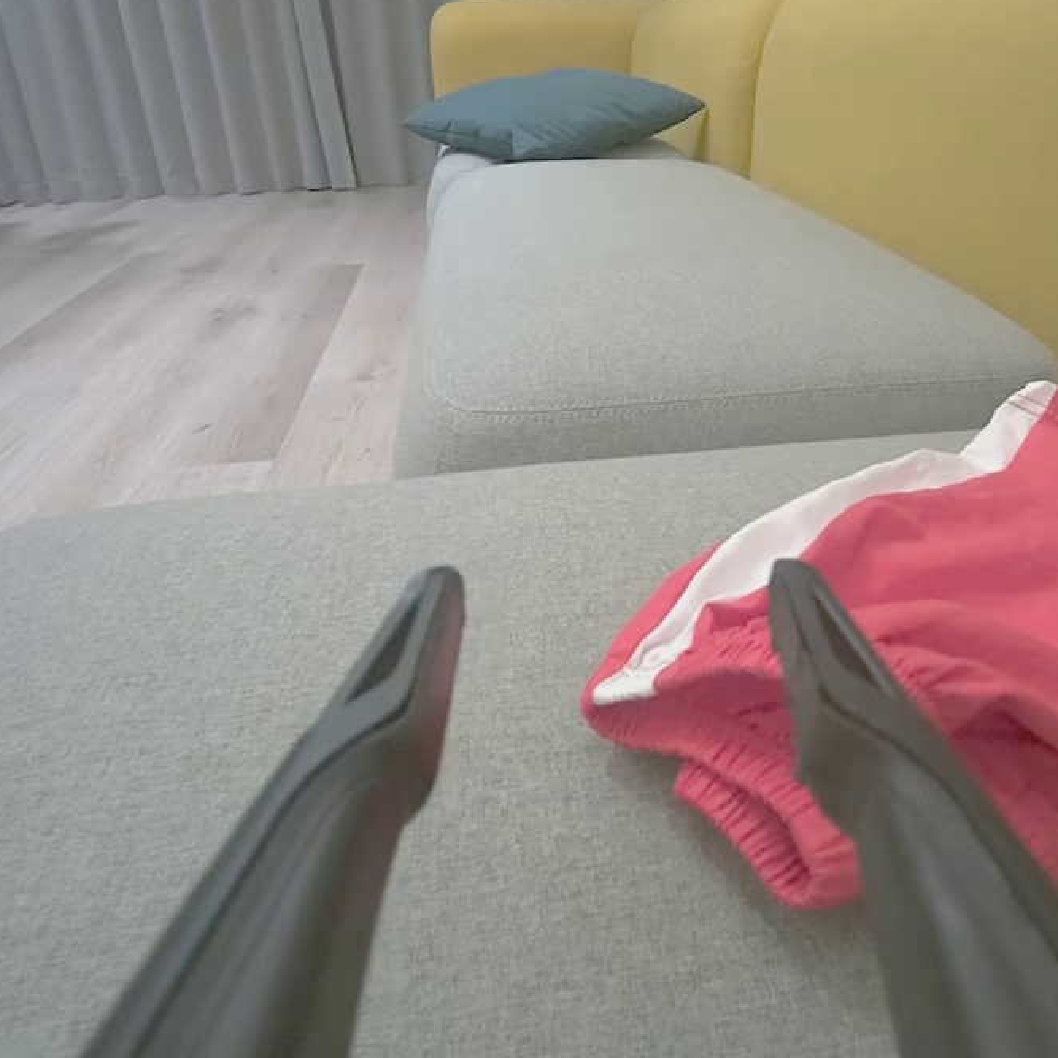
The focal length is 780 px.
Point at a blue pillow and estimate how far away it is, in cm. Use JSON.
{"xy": [558, 115], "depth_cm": 151.2}
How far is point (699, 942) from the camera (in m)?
0.185
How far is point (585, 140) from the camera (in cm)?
152.6
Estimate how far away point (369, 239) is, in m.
2.531
